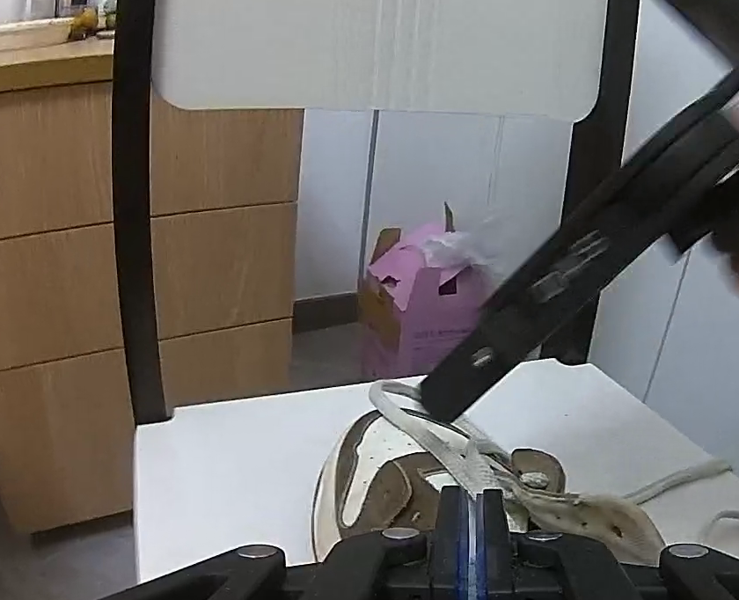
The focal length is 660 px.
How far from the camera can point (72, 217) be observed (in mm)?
618

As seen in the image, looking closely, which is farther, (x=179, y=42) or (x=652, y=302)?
(x=652, y=302)

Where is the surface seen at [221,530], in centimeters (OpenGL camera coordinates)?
(-7.8, -11.4, -31.4)

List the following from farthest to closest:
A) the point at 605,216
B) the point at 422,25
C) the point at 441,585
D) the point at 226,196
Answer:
the point at 226,196 > the point at 422,25 > the point at 605,216 > the point at 441,585

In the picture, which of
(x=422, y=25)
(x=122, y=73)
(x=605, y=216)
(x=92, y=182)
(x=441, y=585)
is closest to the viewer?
(x=441, y=585)

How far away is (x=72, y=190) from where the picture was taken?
1.990 feet

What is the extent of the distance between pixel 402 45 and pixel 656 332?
1.597ft

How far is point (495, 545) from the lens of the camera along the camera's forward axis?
0.361 feet

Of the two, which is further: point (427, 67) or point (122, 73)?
point (427, 67)

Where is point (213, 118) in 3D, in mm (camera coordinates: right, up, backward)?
(-163, 185, -647)

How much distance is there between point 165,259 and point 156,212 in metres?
0.053

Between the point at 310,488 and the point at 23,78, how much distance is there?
1.514 feet

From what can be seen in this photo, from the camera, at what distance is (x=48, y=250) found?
0.617 meters

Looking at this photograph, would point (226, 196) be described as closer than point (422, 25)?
No

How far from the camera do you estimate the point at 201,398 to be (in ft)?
2.545

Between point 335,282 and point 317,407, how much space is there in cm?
93.8

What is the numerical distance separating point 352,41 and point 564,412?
276 mm

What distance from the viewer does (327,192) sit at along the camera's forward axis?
1267mm

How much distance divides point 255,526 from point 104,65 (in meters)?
0.460

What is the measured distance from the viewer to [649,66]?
0.657 meters

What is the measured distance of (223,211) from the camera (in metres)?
0.695

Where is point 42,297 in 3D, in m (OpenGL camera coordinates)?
(-0.344, 0.007, -0.632)

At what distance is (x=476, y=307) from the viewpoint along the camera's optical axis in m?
0.930
